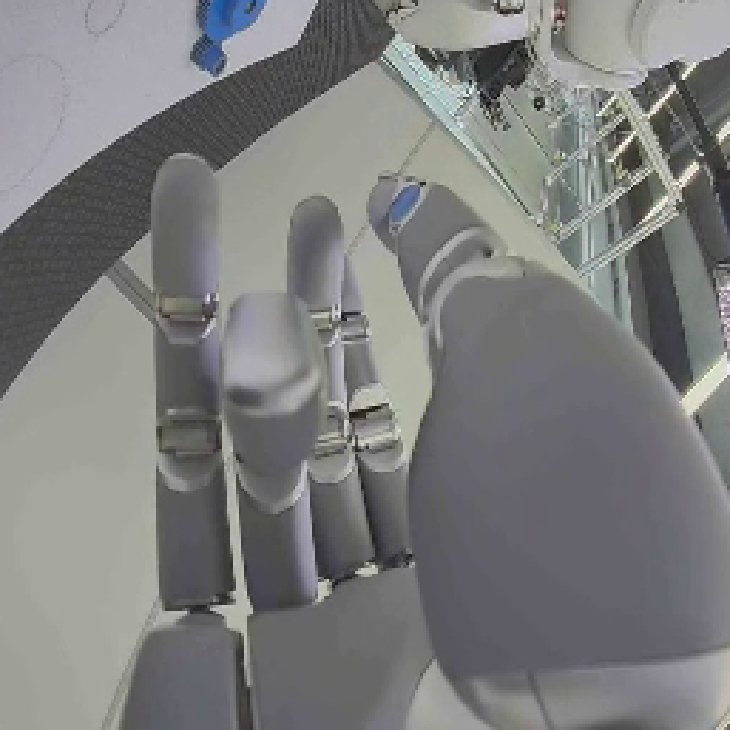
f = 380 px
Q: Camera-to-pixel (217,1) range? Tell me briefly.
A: The camera depth at pixel (217,1) is 19.9 centimeters.
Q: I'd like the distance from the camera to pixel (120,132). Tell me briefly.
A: The z-distance from the camera to pixel (120,132) is 22.9 centimeters.
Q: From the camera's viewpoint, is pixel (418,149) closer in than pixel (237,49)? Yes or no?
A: No.
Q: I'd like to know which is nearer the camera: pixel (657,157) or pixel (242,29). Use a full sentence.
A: Of pixel (657,157) and pixel (242,29), the camera is closer to pixel (242,29).
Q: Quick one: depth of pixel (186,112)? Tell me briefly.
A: The depth of pixel (186,112) is 29.8 centimeters.
